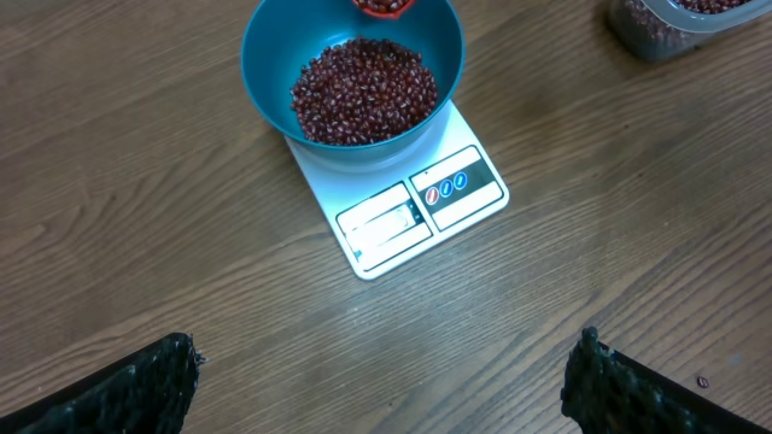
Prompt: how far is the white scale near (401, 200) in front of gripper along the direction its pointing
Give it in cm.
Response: 24.5 centimetres

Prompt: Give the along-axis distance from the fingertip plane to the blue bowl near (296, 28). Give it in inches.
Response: 11.9 inches

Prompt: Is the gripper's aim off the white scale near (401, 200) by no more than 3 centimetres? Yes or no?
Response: No

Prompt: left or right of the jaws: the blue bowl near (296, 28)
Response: Left

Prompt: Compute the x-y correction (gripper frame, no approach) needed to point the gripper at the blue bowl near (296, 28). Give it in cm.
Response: 7.8 centimetres left, 7.1 centimetres up

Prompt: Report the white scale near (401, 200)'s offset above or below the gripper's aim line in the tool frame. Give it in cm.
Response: 6.6 centimetres down

